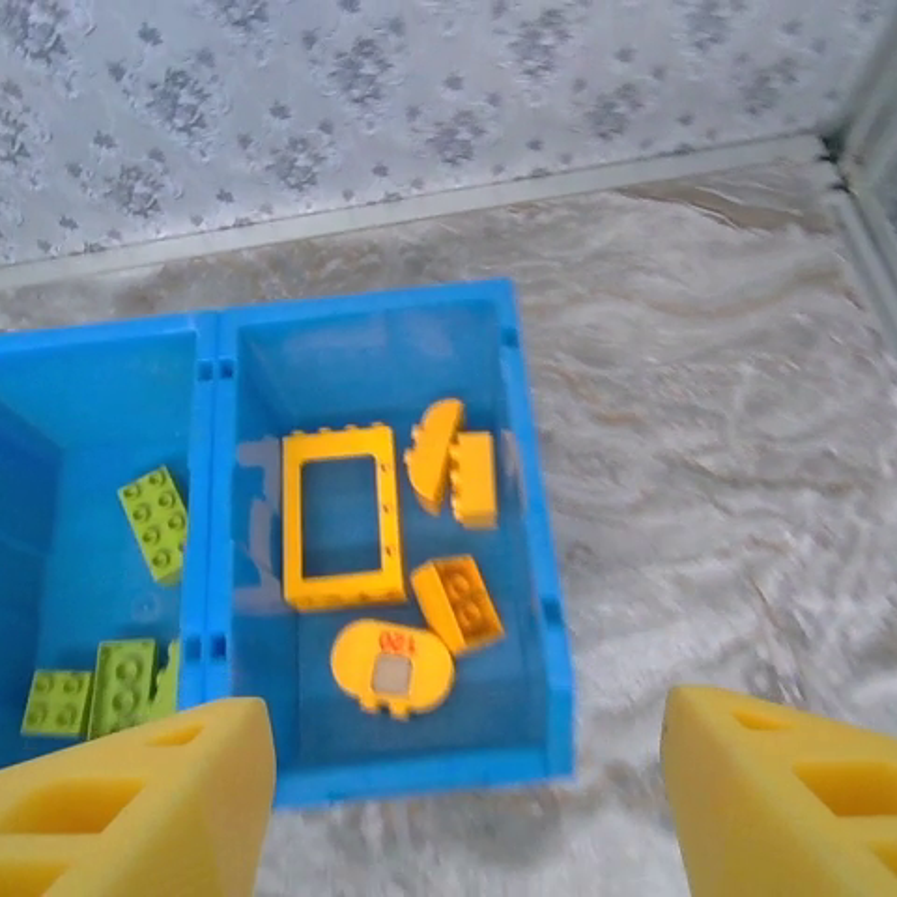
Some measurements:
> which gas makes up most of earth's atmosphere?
Nitrogen
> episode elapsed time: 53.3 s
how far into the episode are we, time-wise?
53.3 s
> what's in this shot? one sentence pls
Two joined blue plastic bins hold toy building bricks, green on the left and yellow-orange on the right, on a marbled surface by a floral-patterned wall, with yellow gripper fingers at the bottom edges.
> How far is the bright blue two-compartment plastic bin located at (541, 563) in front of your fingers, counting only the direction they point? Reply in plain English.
Looks like 195 millimeters.
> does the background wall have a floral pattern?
Yes, it does.
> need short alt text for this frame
Toy bricks sorted by color in blue bins beneath a yellow gripper.
